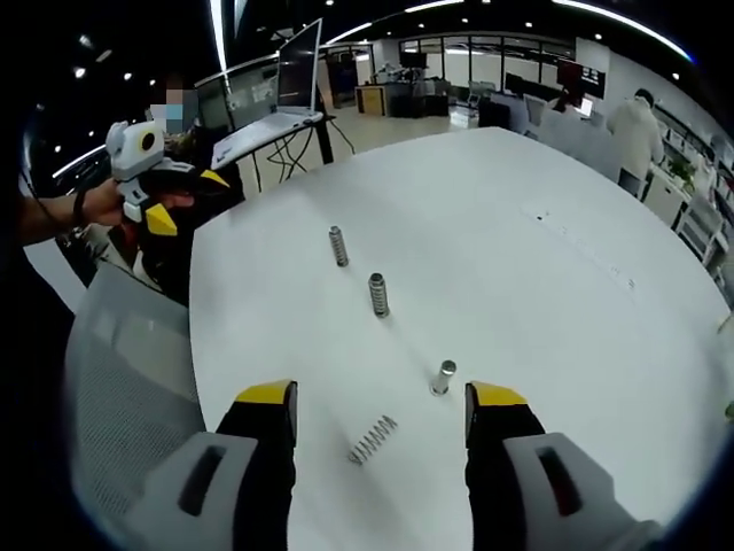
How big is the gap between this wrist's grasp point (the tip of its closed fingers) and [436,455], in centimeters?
10.6

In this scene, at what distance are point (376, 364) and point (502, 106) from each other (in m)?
4.764

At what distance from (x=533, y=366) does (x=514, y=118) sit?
454.3 centimetres

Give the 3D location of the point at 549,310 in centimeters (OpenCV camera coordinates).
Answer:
(21.2, 3.6, 24.1)

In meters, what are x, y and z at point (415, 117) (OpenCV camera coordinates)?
(0.780, -3.256, 4.023)

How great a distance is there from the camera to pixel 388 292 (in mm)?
287

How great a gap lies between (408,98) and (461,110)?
1.206m

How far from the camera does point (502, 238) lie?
332 millimetres

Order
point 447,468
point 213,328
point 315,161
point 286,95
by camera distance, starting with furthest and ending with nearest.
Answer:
point 315,161, point 286,95, point 213,328, point 447,468

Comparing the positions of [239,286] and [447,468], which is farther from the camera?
[239,286]

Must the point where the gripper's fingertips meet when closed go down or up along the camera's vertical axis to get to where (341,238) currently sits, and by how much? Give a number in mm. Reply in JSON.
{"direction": "up", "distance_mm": 114}

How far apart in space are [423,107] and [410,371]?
207.75 inches

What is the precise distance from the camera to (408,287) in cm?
28.9

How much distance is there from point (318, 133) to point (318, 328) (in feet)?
2.098

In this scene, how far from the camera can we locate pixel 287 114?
52.5 centimetres

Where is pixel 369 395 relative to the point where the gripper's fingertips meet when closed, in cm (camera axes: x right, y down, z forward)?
(-1.0, 4.5, 8.3)

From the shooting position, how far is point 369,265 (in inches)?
12.57

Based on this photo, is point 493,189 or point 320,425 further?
point 493,189

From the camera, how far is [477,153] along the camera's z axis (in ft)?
1.903

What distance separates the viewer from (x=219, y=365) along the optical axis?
0.236m

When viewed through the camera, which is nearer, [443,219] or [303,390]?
[303,390]

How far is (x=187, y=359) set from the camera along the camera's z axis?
0.870 ft

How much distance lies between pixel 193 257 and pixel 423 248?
448 mm

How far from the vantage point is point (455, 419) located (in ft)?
0.600

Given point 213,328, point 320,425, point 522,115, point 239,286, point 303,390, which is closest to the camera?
point 320,425

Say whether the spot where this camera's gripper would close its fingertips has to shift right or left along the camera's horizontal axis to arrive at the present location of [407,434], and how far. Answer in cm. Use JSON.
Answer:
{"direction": "right", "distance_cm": 2.3}

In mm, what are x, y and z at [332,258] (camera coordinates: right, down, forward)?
(-63, -31, 336)
